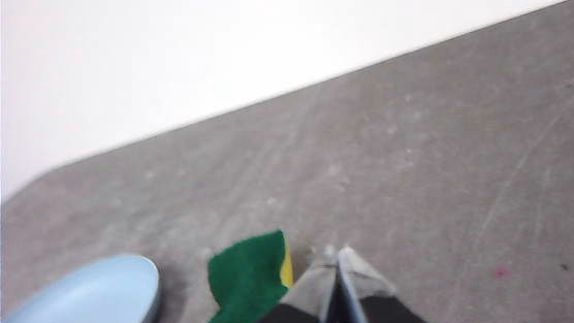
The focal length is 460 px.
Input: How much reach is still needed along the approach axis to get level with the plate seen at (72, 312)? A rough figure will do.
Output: 26 cm.
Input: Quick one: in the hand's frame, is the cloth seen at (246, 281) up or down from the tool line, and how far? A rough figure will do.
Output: Down by 12 cm.
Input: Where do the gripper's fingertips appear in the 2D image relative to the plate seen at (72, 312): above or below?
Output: Above.
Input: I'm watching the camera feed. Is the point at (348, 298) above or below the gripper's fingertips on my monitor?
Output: Below.
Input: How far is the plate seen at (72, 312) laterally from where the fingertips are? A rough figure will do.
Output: Left by 26 cm.
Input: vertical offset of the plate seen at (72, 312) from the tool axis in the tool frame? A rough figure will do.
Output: Down by 22 cm.
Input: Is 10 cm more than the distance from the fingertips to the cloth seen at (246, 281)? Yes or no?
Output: No.
